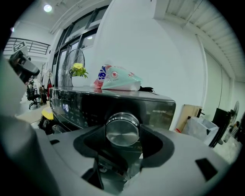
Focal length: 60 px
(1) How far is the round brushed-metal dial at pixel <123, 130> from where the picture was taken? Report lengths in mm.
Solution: 87 mm
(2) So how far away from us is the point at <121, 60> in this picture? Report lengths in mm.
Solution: 808 mm
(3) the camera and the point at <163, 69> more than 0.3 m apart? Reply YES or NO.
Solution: YES
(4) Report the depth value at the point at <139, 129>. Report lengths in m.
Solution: 0.090 m
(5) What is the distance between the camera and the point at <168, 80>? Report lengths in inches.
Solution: 27.6 in
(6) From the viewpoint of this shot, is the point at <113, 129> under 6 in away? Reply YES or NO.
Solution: YES
